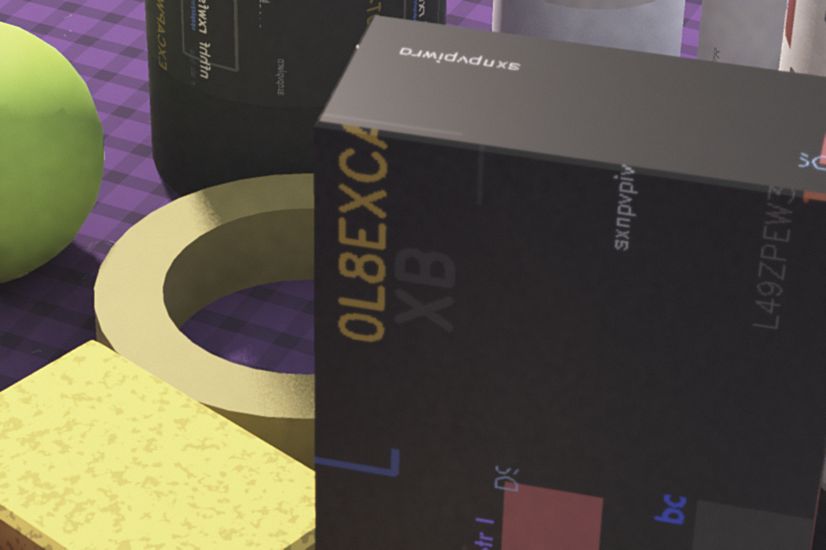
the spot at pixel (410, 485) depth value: 0.46 m.
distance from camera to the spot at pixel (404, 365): 0.44 m.
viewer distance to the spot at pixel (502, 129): 0.42 m.
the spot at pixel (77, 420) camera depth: 0.58 m.
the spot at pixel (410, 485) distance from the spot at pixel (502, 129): 0.08 m.
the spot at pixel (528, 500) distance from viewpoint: 0.45 m.
